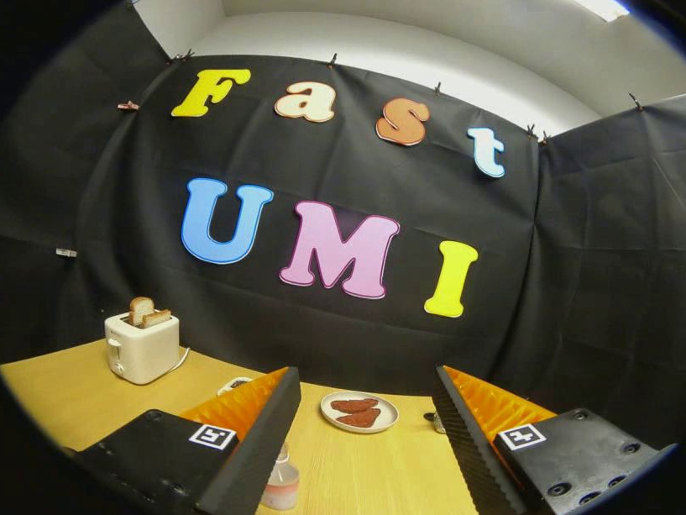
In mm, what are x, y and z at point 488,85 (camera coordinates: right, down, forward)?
(755, -1093, 1059)

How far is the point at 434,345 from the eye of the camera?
0.86 m

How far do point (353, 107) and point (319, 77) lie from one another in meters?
0.24

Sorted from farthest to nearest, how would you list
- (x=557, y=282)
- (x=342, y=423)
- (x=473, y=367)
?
(x=473, y=367)
(x=557, y=282)
(x=342, y=423)

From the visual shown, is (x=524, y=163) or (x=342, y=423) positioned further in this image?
(x=524, y=163)

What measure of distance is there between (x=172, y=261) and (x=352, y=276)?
61.3 centimetres

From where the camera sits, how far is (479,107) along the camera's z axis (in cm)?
95.1

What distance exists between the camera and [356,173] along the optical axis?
34.34 inches

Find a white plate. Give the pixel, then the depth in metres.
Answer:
[359, 412], 0.589 metres

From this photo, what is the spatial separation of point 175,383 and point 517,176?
1.43m

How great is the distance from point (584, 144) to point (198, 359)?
1709 mm

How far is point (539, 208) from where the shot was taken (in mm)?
928

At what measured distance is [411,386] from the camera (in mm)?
847

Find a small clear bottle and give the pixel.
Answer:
(281, 483)

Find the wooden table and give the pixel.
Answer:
(72, 397)

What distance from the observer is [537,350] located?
2.425ft

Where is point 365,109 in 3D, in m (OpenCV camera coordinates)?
(0.069, -0.636, 0.893)

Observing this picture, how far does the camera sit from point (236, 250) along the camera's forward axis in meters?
0.83

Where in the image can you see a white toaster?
[141,346]

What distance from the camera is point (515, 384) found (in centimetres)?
75.9

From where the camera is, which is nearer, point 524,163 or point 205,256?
point 205,256
